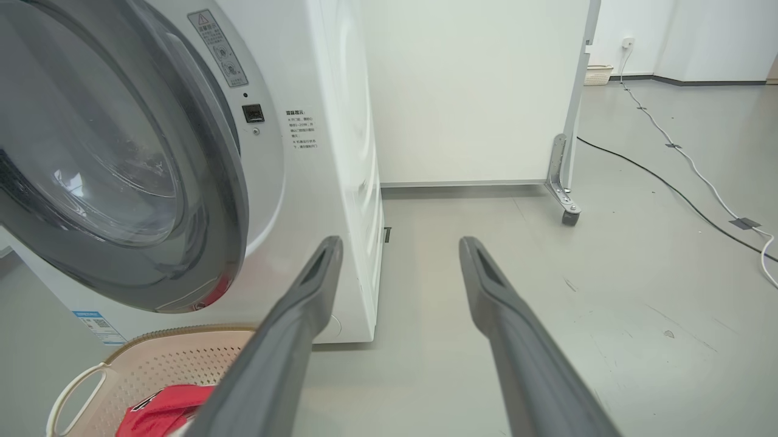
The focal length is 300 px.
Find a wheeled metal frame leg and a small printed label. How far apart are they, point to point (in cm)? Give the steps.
Wheeled metal frame leg: pixel (555, 187), depth ≈ 95.8 cm
Small printed label: pixel (301, 123), depth ≈ 33.4 cm
Gap across the image ≈ 63.9 cm
Depth gap = 95.8 - 33.4 = 62.4 cm
Distance = √(gap across the image² + depth gap²) = √(63.9² + 62.4²) = 89.3 cm
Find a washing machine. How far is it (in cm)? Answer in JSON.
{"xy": [190, 165], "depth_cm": 27.1}
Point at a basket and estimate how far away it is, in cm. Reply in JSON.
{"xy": [185, 355], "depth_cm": 49.6}
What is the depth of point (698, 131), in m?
1.403
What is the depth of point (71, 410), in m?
0.508
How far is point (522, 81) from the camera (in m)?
0.816
